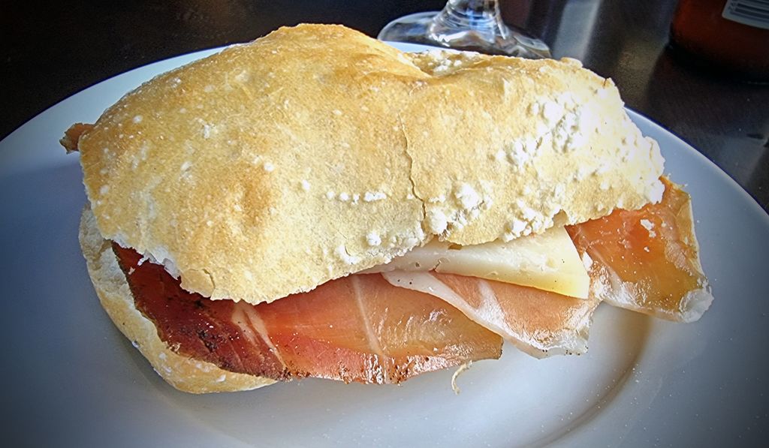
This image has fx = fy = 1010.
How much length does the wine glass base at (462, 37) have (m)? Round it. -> Probably 0.07 m.
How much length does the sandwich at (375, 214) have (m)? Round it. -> Probably 0.15 m.
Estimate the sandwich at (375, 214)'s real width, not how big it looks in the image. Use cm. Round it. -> It measures about 9 cm.
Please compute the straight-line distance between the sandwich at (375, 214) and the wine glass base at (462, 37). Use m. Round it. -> Just about 0.20 m.
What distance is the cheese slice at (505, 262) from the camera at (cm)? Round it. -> About 26 cm.
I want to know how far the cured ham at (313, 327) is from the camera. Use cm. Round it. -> 26 cm or so.
